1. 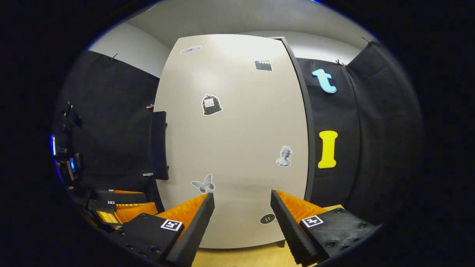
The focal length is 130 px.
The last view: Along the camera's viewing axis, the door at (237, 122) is 10.9 in out.
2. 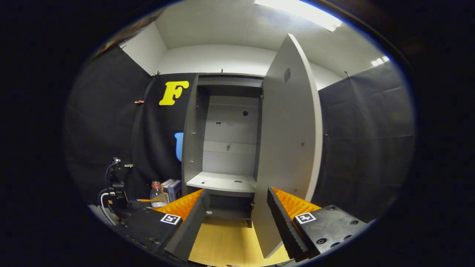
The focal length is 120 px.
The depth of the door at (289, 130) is 10.0 in.
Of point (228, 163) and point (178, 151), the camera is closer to point (228, 163).
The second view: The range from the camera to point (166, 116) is 38.1 in.
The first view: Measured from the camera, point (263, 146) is 10.5 in away.
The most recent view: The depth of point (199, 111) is 25.2 in.
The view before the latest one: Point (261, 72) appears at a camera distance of 11.2 in.
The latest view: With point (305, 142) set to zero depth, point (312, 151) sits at -1.0 in.
